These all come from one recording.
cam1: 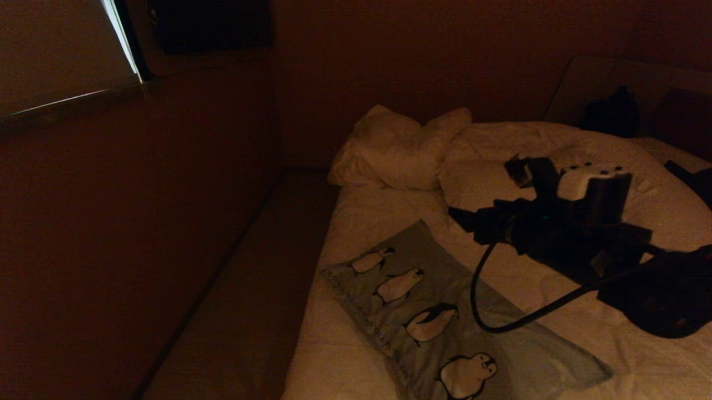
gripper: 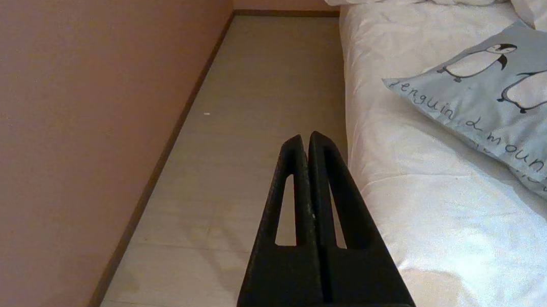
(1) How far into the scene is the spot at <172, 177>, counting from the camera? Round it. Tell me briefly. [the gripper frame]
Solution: 132 cm from the camera.
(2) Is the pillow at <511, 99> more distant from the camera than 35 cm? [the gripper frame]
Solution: Yes.
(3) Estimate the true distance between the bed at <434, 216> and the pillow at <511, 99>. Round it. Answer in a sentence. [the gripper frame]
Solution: It comes to 23 cm.
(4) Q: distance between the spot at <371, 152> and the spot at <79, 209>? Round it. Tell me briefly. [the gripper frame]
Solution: ~75 cm
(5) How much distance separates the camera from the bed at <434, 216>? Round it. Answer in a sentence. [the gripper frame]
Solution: That's 51 cm.
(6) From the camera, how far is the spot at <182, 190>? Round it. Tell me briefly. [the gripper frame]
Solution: Somewhere near 127 cm.
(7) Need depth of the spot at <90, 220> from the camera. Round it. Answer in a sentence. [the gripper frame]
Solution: That's 91 cm.
